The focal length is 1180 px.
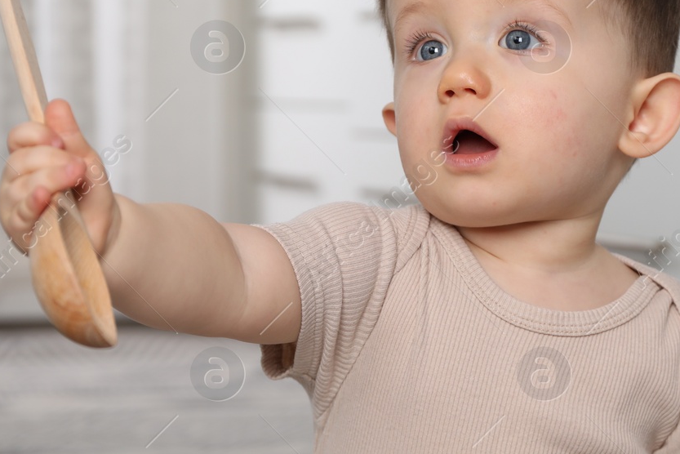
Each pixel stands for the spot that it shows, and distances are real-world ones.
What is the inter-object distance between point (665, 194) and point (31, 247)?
2.43ft

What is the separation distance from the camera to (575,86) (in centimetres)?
58

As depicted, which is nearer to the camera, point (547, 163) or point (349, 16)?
point (547, 163)

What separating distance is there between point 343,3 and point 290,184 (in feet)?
1.16

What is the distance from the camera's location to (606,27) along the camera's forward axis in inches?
23.6

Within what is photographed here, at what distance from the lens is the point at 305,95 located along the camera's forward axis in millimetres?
2016

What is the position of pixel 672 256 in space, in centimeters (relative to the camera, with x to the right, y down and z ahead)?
(29, 3, 102)

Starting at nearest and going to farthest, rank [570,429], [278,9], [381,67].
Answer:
[570,429] → [381,67] → [278,9]

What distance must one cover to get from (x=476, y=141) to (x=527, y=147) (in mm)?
27

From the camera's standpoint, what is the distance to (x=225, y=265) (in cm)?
49

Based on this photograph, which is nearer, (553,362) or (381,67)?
(553,362)

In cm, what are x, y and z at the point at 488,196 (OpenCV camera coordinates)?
(7, -2, 57)

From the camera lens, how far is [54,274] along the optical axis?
1.29 feet

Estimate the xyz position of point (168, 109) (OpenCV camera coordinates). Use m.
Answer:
(-0.31, -0.21, 2.16)

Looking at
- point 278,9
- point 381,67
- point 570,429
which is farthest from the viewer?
point 278,9

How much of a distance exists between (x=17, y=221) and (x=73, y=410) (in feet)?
3.67

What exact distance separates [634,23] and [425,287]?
0.18 m

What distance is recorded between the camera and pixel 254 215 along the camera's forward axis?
227 cm

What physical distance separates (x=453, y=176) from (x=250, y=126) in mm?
1719

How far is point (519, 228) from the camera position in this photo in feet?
2.01

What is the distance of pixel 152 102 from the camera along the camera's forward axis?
2.15m

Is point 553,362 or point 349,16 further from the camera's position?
point 349,16

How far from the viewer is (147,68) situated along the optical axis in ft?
7.01
